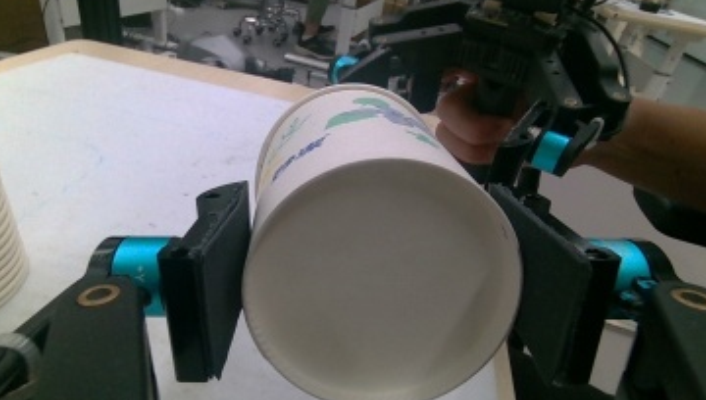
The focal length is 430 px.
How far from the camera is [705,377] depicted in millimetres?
51

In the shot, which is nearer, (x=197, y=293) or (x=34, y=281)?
(x=197, y=293)

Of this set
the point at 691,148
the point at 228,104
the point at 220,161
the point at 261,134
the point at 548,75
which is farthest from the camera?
the point at 228,104

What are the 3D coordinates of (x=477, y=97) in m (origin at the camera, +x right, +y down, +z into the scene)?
(0.071, -0.059, 0.249)

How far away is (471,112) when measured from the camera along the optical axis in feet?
0.824

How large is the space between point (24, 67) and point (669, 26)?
9.480ft

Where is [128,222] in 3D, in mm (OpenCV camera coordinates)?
(-150, 15, 275)

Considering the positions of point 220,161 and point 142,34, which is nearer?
point 220,161

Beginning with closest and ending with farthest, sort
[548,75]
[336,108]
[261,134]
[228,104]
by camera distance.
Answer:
[336,108]
[548,75]
[261,134]
[228,104]

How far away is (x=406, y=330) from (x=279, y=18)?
139.98 inches

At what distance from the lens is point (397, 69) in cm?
22.1

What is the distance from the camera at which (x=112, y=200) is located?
0.953 ft

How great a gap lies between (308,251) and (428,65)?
17.2 centimetres

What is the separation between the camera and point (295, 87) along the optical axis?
59.4 centimetres

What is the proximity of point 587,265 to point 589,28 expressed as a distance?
18.5 cm

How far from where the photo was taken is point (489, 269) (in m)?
0.082

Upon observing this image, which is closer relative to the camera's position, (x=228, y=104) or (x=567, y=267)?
(x=567, y=267)

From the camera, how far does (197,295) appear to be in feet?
0.235

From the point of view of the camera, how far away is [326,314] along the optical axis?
0.083 metres

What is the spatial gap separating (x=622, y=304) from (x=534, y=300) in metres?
0.014

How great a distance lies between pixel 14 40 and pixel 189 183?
8.111 ft

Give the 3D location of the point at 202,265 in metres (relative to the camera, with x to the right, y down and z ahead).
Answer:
(-0.026, 0.011, 0.071)

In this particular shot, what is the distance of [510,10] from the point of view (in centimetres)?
21.6
